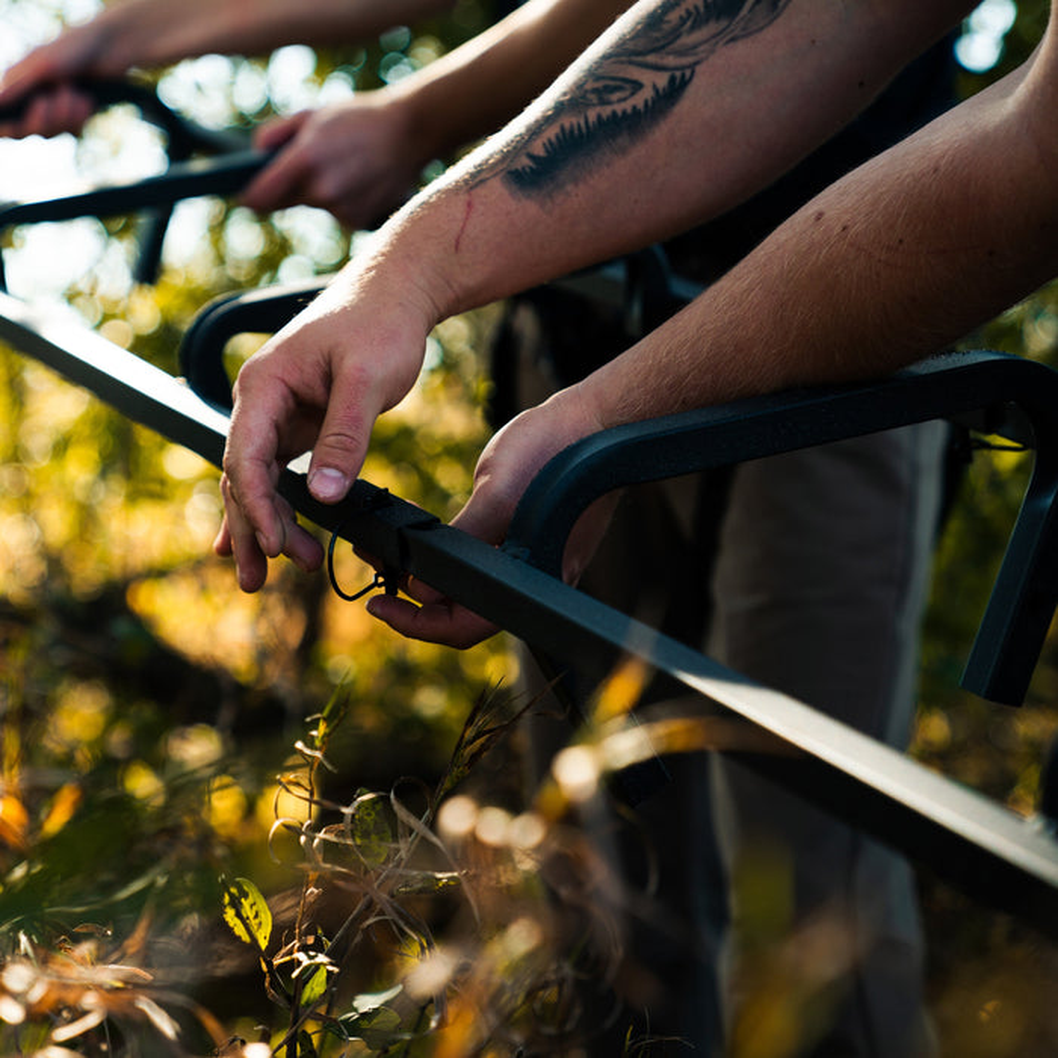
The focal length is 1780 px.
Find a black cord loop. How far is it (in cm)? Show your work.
Position in the image: (334, 579)
Edge pixels: (327, 556), (387, 591)
Size in the image = √((387 − 327)² + (591 − 556)²) = 69 px
True size ≈ 3.6 cm
Distance = focal length × true size / size in the image = 1780 × 3.6 / 69 = 92.9 cm
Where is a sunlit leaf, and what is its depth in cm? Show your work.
Position in the image: (247, 912)
Edge pixels: (233, 881), (263, 949)
Size in the image = √((263 − 233)² + (949 − 881)²) = 74 px
True size ≈ 3.5 cm
Distance = focal length × true size / size in the image = 1780 × 3.5 / 74 = 84.2 cm
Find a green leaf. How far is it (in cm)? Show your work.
Position in the image: (371, 830)
Edge pixels: (366, 795), (375, 866)
Size in the image = √((375 − 366)² + (866 − 795)²) = 72 px
True size ≈ 3.5 cm
Distance = focal length × true size / size in the image = 1780 × 3.5 / 72 = 86.5 cm
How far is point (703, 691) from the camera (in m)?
0.726
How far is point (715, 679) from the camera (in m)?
0.739
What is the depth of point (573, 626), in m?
0.776
